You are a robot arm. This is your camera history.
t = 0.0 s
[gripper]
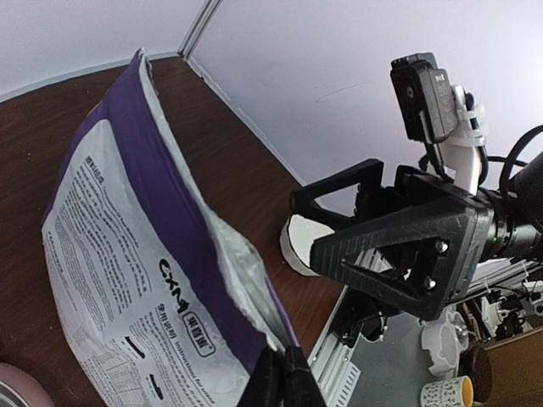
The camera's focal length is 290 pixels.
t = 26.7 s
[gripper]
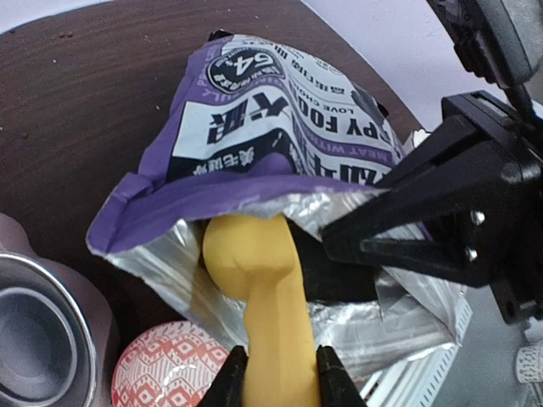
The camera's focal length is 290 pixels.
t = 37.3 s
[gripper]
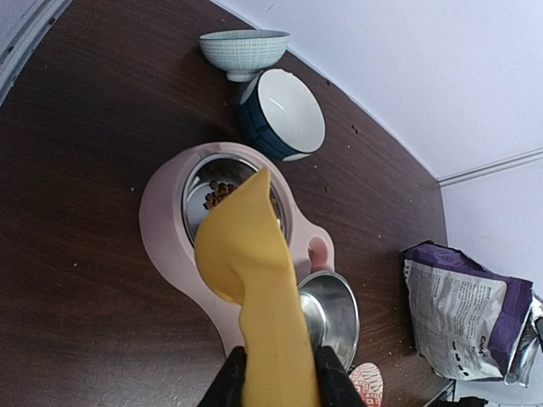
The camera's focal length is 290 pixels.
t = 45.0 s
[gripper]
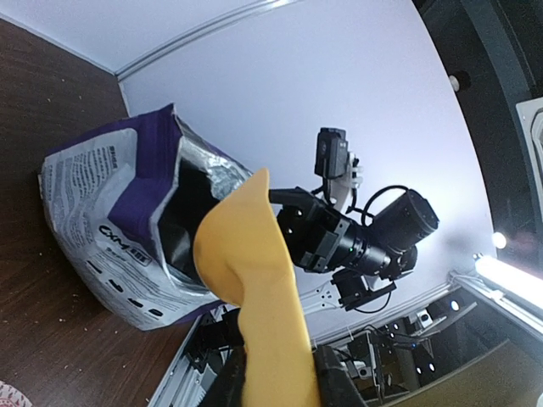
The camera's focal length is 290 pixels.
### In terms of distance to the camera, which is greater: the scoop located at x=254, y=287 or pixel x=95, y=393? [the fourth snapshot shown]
The farther one is pixel x=95, y=393.

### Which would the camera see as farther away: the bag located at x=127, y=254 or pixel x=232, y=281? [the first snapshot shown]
Looks like the bag located at x=127, y=254.

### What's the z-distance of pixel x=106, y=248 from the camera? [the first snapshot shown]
Pixel x=106, y=248 sits about 14.8cm away.

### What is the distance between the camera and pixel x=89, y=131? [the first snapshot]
Estimated at 13.9cm.

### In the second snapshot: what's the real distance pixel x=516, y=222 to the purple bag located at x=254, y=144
Best guess: 11.7cm.

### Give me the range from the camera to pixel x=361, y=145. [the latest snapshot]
About 76.6cm.

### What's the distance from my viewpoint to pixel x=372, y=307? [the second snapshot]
About 16.2cm.

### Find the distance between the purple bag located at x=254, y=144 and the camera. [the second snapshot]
Roughly 13.3cm.

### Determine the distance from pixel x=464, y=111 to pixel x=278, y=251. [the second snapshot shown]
roughly 10.3cm

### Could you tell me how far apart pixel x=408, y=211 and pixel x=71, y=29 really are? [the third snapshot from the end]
approx 50.0cm

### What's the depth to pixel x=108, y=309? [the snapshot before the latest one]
20.1cm, roughly.

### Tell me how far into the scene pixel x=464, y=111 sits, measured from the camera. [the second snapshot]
10.3cm.

